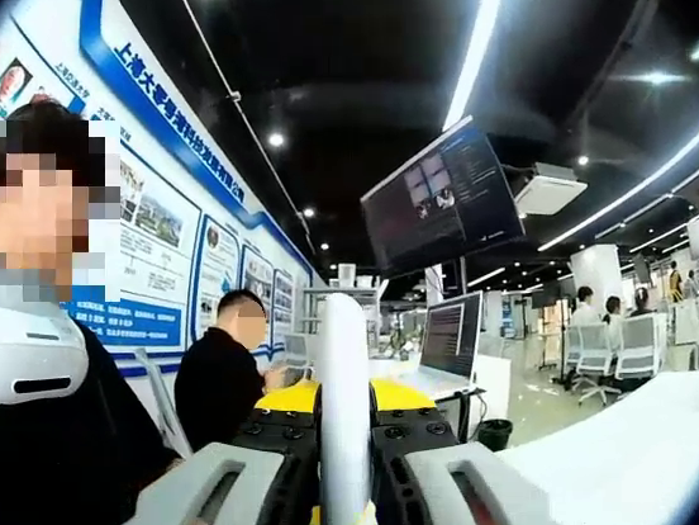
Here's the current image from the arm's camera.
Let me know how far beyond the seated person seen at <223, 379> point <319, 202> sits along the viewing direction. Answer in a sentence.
Depth difference is 292 centimetres.

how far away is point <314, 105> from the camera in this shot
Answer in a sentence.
That's 208 centimetres.

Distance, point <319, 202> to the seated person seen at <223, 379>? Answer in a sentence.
That's roughly 318 centimetres.

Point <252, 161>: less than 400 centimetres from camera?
Yes.

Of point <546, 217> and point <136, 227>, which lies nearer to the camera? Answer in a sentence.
Point <136, 227> is in front.

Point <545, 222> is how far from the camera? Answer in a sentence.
Its depth is about 371 centimetres.

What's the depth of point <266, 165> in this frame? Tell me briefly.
277 centimetres.

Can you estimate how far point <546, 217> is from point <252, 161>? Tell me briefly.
roughly 447 centimetres

